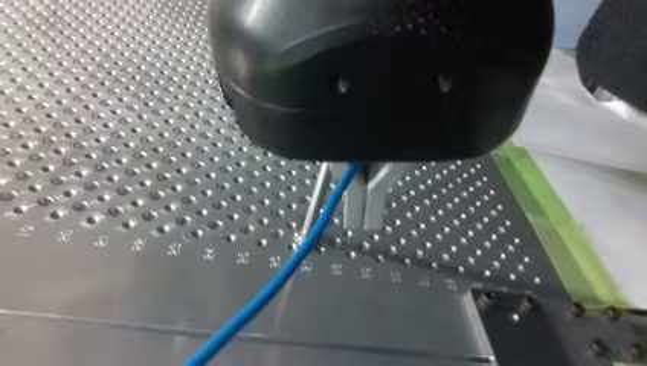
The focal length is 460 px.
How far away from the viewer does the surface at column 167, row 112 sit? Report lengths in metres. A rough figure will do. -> 0.38 metres, roughly.
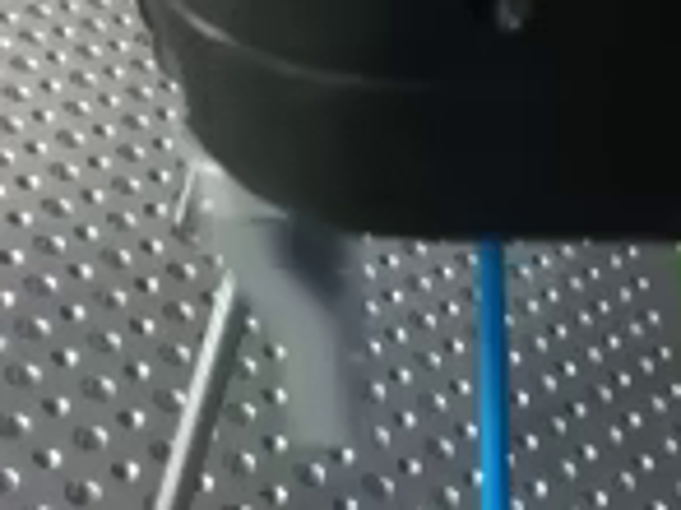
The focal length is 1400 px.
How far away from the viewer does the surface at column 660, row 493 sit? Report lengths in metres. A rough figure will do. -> 0.43 metres, roughly.
